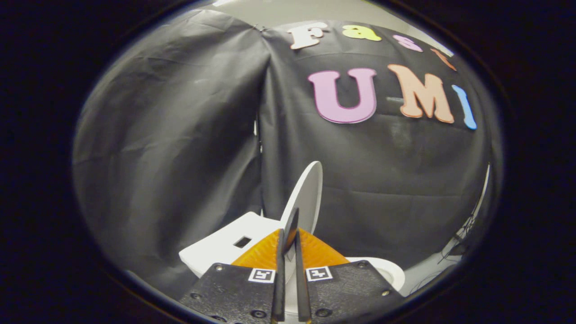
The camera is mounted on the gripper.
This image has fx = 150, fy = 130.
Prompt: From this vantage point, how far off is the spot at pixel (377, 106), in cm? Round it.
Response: 50 cm.

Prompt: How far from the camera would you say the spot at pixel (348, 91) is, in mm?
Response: 541 mm.

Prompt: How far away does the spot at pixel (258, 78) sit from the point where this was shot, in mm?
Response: 593 mm.

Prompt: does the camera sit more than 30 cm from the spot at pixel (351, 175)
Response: Yep.

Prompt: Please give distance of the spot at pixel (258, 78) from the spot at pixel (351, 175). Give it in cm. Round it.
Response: 69 cm.

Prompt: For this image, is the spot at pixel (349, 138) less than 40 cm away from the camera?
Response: Nope.

